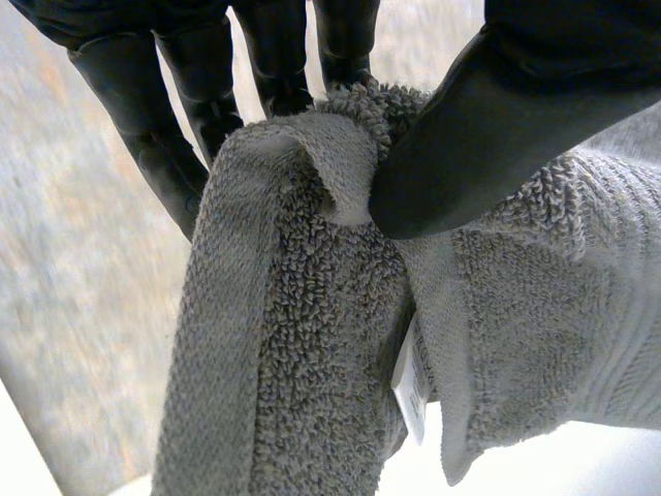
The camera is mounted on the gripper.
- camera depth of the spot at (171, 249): 612 mm.
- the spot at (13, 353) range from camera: 567 mm.
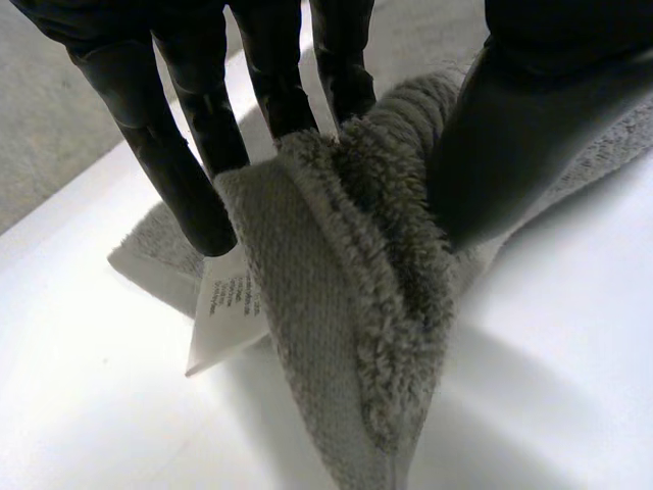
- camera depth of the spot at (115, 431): 203 mm.
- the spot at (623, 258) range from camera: 177 mm.
